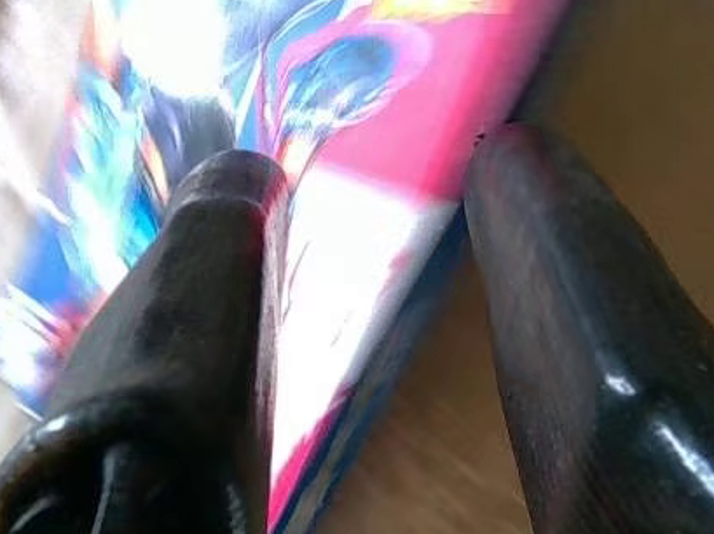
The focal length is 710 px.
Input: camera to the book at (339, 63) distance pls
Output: Estimated at 14.2 cm.
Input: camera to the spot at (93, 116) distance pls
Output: Estimated at 22.5 cm.
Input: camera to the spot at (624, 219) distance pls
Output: Estimated at 7.2 cm.
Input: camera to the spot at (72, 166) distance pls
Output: Estimated at 23.3 cm.
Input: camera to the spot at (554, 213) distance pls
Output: Estimated at 7.1 cm.
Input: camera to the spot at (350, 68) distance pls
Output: Estimated at 13.9 cm.
